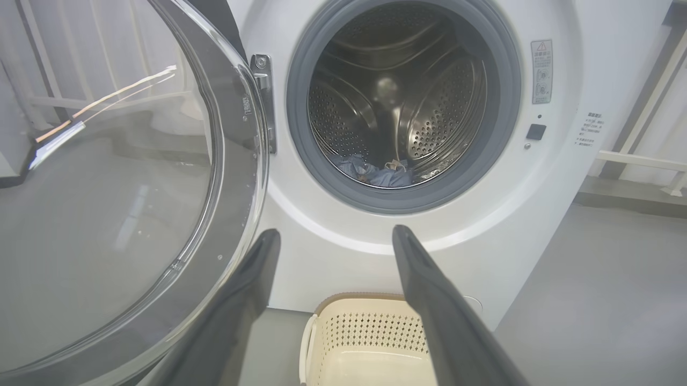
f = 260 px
Query: Is it the spot at pixel (x=625, y=317) or the spot at pixel (x=620, y=264) that's closer to the camera?
Result: spot at pixel (x=625, y=317)
Query: Not the pixel distance, the real one: how far is the spot at pixel (x=620, y=264) from the spot at pixel (x=328, y=192)? [cm] A rough figure will do.
Result: 124
Query: How far away from the viewer does the spot at pixel (x=593, y=279) sit? [cm] A rough figure will do.
Result: 88
Query: From the camera, how far is the spot at pixel (x=287, y=328)? [cm] A rough figure will do.
Result: 58
Query: So which is further, the spot at pixel (x=273, y=96) or the spot at pixel (x=328, y=192)?
Result: spot at pixel (x=328, y=192)
Query: Could you estimate how far the spot at pixel (x=496, y=269) is from the camera? [cm] A rough figure will do.
Result: 50
Query: From the spot at pixel (x=625, y=317), how far is the spot at pixel (x=496, y=269)? [cm] A rough figure will do.
Result: 64
